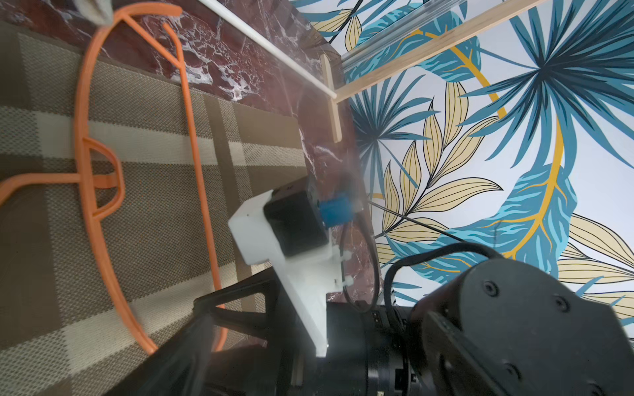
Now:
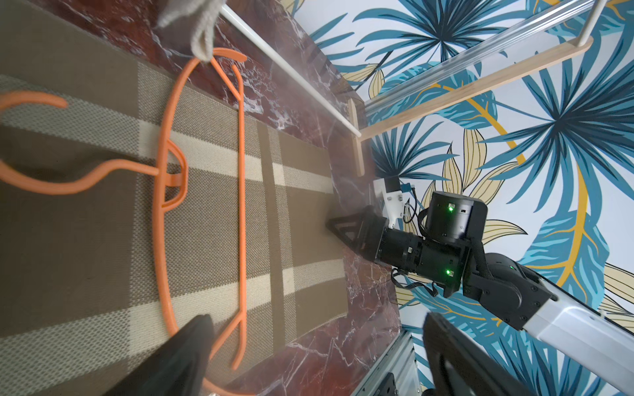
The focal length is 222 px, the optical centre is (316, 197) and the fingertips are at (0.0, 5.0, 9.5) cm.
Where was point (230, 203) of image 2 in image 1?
[178, 195]
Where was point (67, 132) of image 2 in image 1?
out of view
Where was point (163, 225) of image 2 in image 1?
[100, 234]
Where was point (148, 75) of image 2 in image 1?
[37, 51]
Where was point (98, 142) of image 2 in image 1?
out of view
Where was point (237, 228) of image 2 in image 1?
[191, 221]
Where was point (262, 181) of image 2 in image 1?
[217, 165]
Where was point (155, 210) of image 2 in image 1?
[86, 219]
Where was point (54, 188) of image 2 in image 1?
out of view
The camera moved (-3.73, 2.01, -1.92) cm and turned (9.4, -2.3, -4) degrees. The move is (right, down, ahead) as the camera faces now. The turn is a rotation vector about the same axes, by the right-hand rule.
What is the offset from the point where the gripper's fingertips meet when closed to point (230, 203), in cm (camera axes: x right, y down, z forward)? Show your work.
Match in image 1: (178, 195)
Lens distortion: small
Corrected for the turn = (178, 195) rotated by (-9.4, 2.3, 4) degrees = (188, 222)
Disparity in x = 188 - 230 = -42 px
Pixels from centre = 188 - 316 = -128 px
Depth = (focal length * move right - pixels from centre * move ahead) / disparity = (222 * (-3.73) - (-128) * (-1.92)) / (-42) = (-828.06 - 245.76) / (-42) = -1073.82 / (-42) = 25.6 cm
Right of the camera = (x - centre x) * depth / focal length = (230 - 316) * 25.6 / 222 = -9.9 cm
Down from the camera = (y - centre y) * depth / focal length = (203 - 197) * 25.6 / 222 = 0.7 cm
Offset = (right, down, depth) - fingertips = (-9.9, 0.7, 25.6) - (0.0, 5.0, 9.5) = (-9.9, -4.3, 16.1) cm
Between the fingers? no
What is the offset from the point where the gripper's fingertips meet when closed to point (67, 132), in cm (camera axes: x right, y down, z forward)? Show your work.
Match in image 1: out of view, so can't triangulate
Depth ~ 15.8 cm
Right of the camera ~ -17.8 cm
Down from the camera ~ -4.3 cm
Offset = (right, down, depth) - fingertips = (-17.8, -4.3, 15.8) - (0.0, 5.0, 9.5) = (-17.8, -9.3, 6.3) cm
Between the fingers? no
